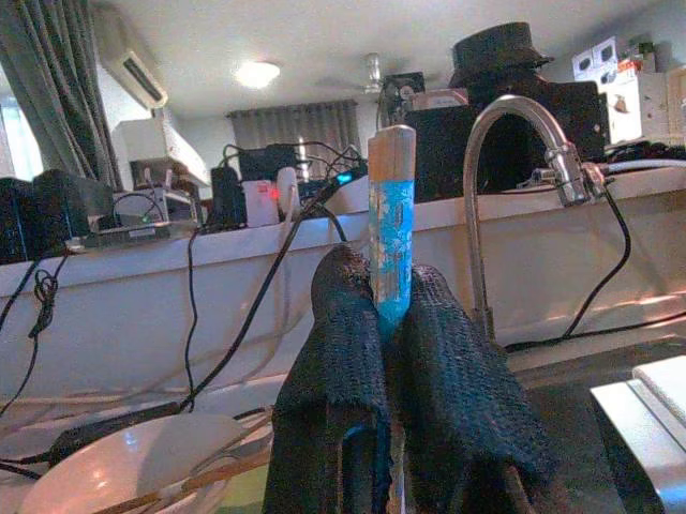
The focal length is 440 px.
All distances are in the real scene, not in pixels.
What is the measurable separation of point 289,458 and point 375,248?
0.037 m

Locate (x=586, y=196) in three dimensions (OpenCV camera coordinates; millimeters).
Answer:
(206, -61, 367)

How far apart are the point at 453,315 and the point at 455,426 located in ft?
0.081

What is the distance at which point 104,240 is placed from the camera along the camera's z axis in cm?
47.0

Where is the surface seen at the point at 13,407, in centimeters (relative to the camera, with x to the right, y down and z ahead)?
(-39.3, 16.5, 50.5)

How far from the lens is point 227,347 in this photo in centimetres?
54.4

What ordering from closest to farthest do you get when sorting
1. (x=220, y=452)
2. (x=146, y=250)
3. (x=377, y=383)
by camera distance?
1. (x=377, y=383)
2. (x=220, y=452)
3. (x=146, y=250)

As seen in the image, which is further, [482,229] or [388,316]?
[482,229]

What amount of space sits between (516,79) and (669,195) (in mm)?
294

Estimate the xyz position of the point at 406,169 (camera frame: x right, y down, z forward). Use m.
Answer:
(0.011, -0.017, 0.077)

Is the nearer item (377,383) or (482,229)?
(377,383)

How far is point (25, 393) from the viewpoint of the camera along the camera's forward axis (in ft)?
1.675

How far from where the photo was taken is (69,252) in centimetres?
50.4

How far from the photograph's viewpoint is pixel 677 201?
2.115 feet

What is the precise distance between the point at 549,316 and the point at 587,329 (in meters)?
0.061

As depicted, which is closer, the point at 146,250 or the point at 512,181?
the point at 146,250

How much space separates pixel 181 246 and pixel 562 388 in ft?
1.659

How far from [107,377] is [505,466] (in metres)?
0.579

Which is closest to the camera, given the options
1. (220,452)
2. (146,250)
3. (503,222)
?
(220,452)

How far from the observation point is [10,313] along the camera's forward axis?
19.56 inches

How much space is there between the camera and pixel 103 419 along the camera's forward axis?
1.697ft

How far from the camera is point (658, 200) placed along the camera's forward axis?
2.098ft

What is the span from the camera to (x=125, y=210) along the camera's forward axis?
0.755 m
